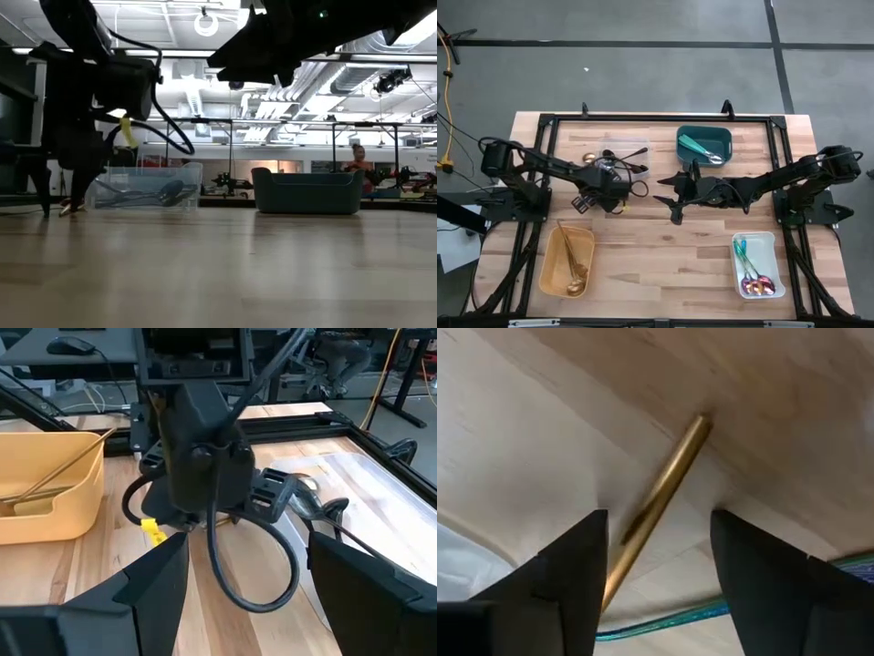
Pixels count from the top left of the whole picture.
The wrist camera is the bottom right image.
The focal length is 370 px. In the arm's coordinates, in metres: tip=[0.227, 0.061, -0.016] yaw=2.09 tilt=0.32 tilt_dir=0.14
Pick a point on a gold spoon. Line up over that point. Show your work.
Gold spoon: pixel (664, 501)
Where the gripper would land: (665, 527)
Gap right in the picture ≈ -0.001 m
Gap up in the picture ≈ 0.013 m
Picture right, in the arm's axes = (cos(yaw), sin(yaw)) = (cos(2.09), sin(2.09)) = (-0.496, 0.868)
Picture up, in the arm's axes = (-sin(yaw), cos(yaw)) = (-0.868, -0.496)
Move = gap right × picture right + gap up × picture up = -0.001 × (-0.496, 0.868) + 0.013 × (-0.868, -0.496) = (-0.011, -0.007) m
New position = tip + move = (0.227, 0.061) + (-0.011, -0.007) = (0.216, 0.054) m
Distance to move = √((-0.011)² + (-0.007)²) = 0.013 m
Lined up before the move (within 0.02 m)? 0.013 < 0.02, so yes
